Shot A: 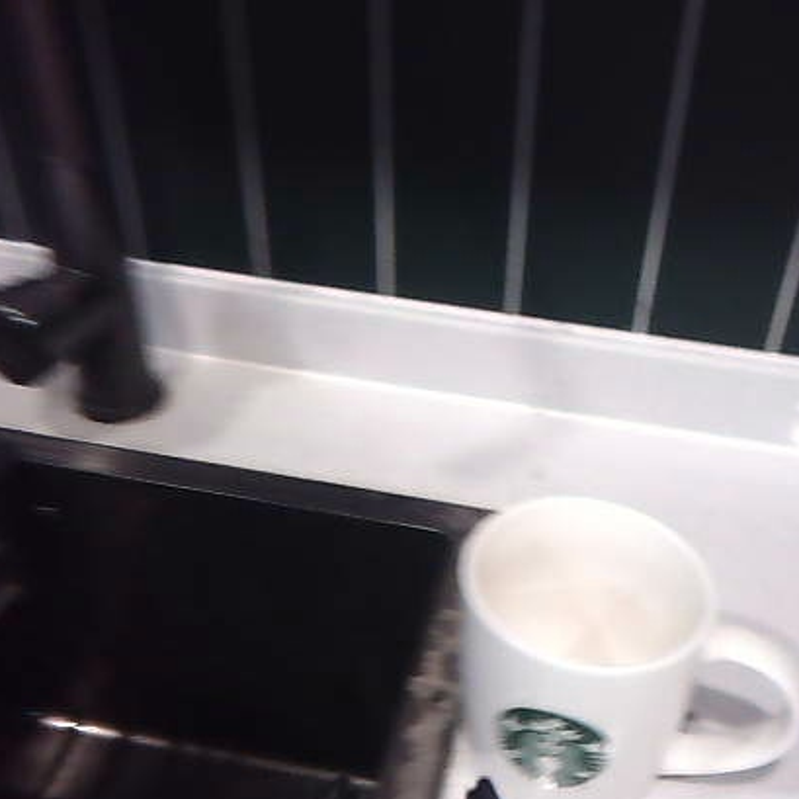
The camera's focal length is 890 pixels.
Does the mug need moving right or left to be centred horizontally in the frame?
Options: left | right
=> left
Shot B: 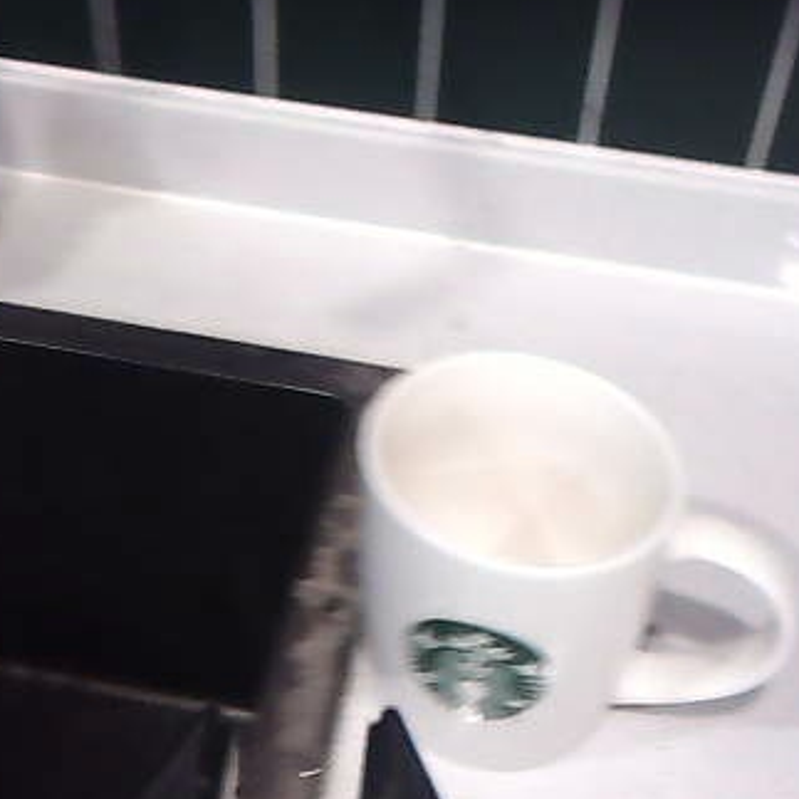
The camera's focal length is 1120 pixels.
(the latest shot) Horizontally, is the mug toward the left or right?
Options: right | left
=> right
